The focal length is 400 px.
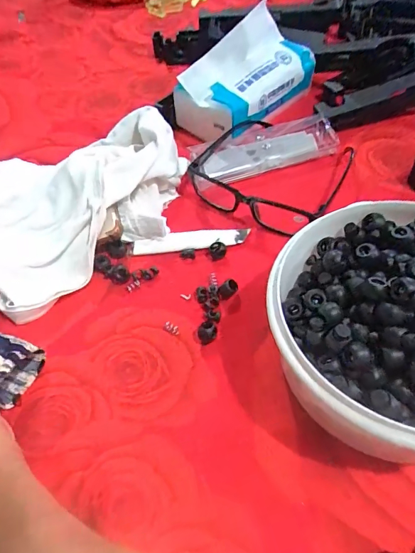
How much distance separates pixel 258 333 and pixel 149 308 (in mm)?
92

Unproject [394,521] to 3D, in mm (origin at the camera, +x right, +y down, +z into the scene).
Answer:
(107, 140, 228)

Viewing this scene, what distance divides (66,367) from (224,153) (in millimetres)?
280

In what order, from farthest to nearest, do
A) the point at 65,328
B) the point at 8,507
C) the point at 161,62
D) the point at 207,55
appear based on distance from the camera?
the point at 161,62, the point at 207,55, the point at 65,328, the point at 8,507

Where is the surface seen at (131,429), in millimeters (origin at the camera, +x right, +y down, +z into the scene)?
(-52, 103, 269)

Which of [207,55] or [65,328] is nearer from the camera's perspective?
[65,328]

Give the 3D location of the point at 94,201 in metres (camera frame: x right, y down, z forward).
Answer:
(-0.099, -0.065, 0.347)

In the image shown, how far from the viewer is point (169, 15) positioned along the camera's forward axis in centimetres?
79.9

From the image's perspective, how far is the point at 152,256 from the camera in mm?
362

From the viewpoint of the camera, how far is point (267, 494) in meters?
0.241

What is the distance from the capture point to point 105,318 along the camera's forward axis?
33.0cm

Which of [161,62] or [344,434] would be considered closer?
[344,434]

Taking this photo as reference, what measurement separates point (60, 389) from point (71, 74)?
517 mm

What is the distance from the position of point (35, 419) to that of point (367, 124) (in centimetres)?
44.3

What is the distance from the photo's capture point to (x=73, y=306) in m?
0.339

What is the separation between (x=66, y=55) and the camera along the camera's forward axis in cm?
66.9

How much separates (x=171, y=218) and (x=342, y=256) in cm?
20.0

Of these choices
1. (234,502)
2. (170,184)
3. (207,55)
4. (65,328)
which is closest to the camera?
(234,502)

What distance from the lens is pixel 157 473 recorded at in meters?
0.250

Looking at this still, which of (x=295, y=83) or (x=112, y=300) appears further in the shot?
(x=295, y=83)

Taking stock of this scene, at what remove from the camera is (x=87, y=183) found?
34.5 cm

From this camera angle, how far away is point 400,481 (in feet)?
0.782

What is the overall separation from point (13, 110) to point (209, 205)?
33.8cm
